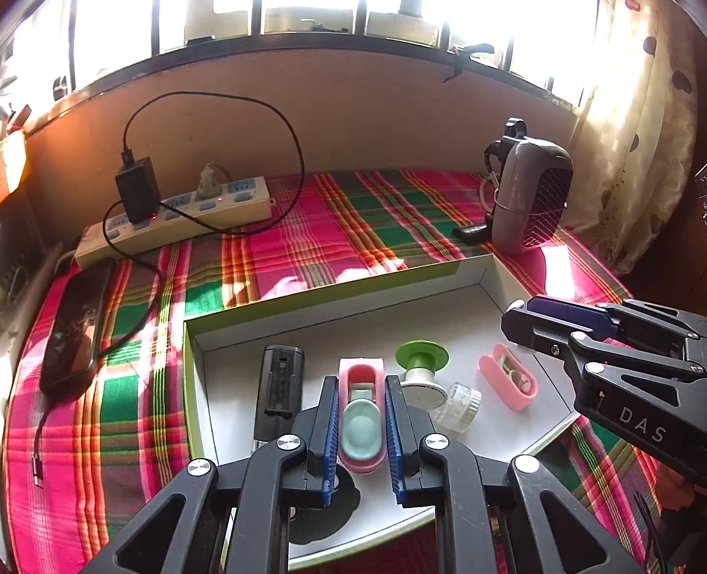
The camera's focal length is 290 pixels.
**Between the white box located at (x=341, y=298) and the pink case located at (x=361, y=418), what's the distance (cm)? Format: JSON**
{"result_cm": 10.9}

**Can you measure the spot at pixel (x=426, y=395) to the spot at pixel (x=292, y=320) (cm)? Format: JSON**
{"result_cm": 9.9}

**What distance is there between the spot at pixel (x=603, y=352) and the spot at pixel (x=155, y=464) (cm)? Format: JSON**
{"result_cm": 23.7}

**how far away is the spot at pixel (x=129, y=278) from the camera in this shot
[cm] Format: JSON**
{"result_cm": 23.9}

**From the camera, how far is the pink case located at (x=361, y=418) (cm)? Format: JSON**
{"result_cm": 9.8}

